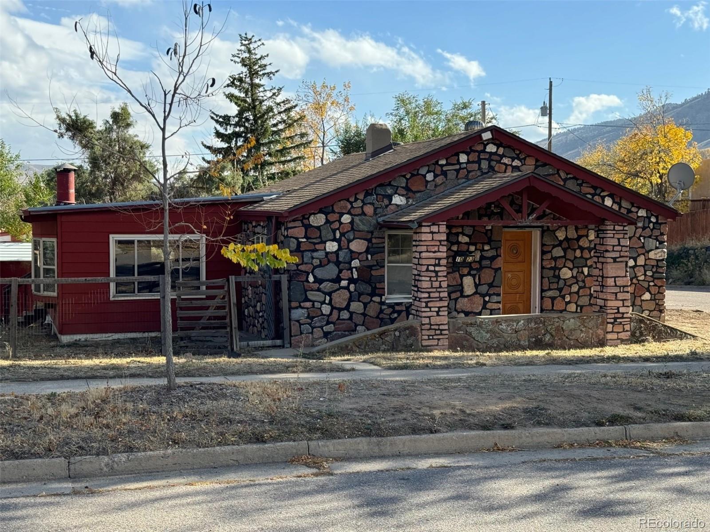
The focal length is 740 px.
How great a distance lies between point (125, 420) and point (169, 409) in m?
0.55

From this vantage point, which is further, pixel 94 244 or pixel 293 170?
pixel 293 170

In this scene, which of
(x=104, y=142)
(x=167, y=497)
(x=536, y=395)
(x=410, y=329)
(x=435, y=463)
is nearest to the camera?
(x=167, y=497)

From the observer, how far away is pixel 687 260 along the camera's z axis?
3391 cm

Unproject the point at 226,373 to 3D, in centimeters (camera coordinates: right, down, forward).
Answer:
(-186, 156, 1072)

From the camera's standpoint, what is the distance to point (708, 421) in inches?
316

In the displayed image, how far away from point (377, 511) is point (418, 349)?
359 inches

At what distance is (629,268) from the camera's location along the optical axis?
17.0 metres

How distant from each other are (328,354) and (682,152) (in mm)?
32453

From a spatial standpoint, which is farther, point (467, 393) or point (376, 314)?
point (376, 314)

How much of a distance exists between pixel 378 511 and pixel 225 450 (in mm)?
1835

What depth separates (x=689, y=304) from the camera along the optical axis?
79.0 ft

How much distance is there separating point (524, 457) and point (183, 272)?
11897 mm

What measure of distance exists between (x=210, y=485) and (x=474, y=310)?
35.2ft

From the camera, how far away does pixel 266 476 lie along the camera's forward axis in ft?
21.1

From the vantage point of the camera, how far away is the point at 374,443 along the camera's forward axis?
281 inches

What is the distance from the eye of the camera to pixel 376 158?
60.3 feet

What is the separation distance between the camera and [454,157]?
16031mm

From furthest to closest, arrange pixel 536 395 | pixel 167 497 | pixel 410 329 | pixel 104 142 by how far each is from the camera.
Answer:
pixel 104 142, pixel 410 329, pixel 536 395, pixel 167 497

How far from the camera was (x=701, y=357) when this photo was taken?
44.1 ft

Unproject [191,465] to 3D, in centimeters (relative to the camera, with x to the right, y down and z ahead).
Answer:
(-147, 179, 664)

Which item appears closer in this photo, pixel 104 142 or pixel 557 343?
pixel 557 343

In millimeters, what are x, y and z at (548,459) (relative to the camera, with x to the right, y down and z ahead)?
(1829, 1837, 7012)
